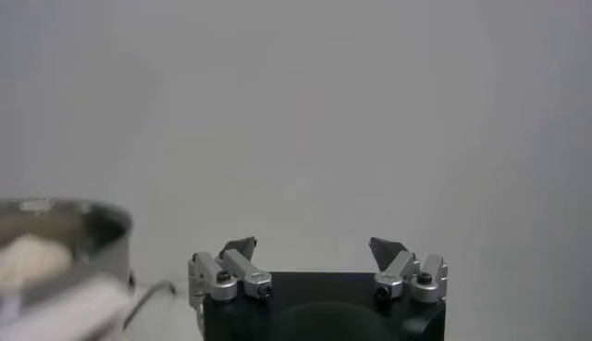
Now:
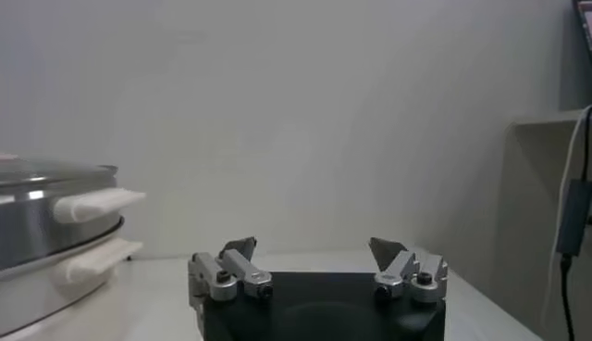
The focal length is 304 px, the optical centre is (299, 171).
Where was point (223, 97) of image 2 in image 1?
[302, 136]
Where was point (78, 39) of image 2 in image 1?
[154, 55]
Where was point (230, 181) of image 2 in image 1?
[297, 244]
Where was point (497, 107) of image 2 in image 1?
out of view
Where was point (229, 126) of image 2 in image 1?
[305, 174]
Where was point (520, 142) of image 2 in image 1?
out of view
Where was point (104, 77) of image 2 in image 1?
[173, 99]
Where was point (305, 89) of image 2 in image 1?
[418, 137]
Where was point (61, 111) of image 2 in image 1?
[132, 132]
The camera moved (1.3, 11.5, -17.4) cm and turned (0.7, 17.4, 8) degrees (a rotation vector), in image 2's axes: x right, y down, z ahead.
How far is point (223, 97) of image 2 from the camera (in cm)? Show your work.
Same point in image 1: (302, 136)
Lens distortion: small
Corrected for the turn = (302, 136) rotated by (-0.7, -17.4, -8) degrees = (202, 145)
Shift in y = 145 − 97 = 48 px
Pixels from centre = 145 − 171 = -26 px
Depth = (focal length × move down − pixels from centre × move ahead) ÷ shift = (304 × 11.5 − (-26) × (-17.4)) ÷ 48 = (3496 − 452.4) ÷ 48 = 3043.6 ÷ 48 = 63.4 cm
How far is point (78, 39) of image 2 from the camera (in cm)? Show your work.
Same point in image 1: (154, 55)
Lens distortion: small
Corrected for the turn = (154, 55) rotated by (-0.7, -17.4, -8) degrees = (-2, 66)
Shift in x = -2 − 78 = -80 px
Pixels from centre = -2 − 299 = -301 px
Depth = (focal length × move right − pixels from centre × move ahead) ÷ shift = (304 × 1.3 − (-301) × (-17.4)) ÷ (-80) = (395.2 − 5237.4) ÷ (-80) = -4842.2 ÷ (-80) = 60.5 cm
